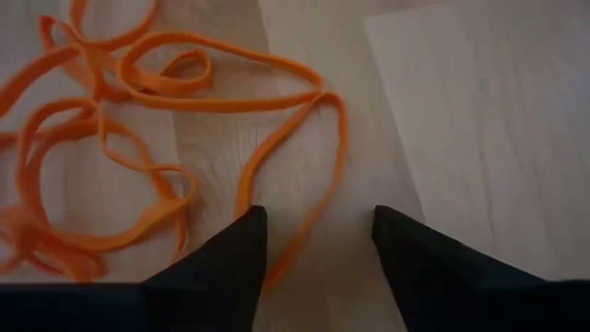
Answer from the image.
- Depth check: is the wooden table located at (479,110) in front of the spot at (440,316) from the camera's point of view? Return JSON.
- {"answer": false}
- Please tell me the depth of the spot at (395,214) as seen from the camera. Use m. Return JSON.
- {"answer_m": 0.098}
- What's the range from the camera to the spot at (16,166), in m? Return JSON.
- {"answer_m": 0.109}
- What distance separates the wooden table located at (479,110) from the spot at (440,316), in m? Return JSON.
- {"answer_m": 0.077}
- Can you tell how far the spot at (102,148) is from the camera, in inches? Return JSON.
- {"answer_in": 4.4}
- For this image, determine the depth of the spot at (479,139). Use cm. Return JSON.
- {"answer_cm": 10.8}
